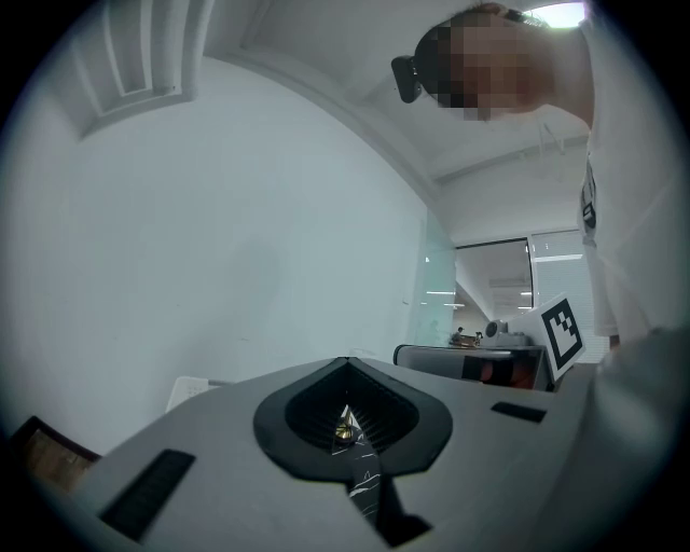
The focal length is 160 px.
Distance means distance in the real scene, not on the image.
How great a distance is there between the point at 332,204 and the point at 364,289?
1.763ft

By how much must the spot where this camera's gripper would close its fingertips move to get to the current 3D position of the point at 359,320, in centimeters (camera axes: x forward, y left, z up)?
(83.4, -7.5, -20.7)

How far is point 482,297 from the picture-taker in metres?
3.27

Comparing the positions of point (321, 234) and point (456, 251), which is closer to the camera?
point (321, 234)

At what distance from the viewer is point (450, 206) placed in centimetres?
200.0

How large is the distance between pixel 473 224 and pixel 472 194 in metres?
0.48

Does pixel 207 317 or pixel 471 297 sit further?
pixel 471 297

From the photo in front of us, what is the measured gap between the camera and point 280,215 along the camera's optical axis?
0.70 metres

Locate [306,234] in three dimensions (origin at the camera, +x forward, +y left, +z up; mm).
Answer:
(777, 192, 211)

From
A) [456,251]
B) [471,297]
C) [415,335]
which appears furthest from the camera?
[471,297]

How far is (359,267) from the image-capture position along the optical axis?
965 millimetres

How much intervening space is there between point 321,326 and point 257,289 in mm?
360

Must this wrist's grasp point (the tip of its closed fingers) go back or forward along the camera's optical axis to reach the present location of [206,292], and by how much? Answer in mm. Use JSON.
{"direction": "forward", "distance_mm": 404}

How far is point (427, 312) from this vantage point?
1385mm

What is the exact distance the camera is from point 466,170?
175.4cm

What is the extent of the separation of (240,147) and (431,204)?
234.8 cm

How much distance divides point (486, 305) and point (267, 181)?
5137 mm

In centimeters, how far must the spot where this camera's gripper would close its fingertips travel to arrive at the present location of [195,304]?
69.3

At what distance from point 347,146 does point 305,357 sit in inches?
53.65

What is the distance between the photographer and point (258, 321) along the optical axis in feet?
2.05

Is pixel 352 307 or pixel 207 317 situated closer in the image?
pixel 207 317

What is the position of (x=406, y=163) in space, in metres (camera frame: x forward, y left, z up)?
(1.694, -0.755, 1.406)

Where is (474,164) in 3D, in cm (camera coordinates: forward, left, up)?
(152.4, -168.0, 146.9)

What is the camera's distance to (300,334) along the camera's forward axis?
2.394 ft

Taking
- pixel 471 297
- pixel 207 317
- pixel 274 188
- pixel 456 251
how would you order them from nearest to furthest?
pixel 207 317, pixel 274 188, pixel 456 251, pixel 471 297

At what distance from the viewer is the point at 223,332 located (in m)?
0.54

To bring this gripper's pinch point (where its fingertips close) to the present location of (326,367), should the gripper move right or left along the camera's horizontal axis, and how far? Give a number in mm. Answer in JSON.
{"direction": "left", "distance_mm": 20}
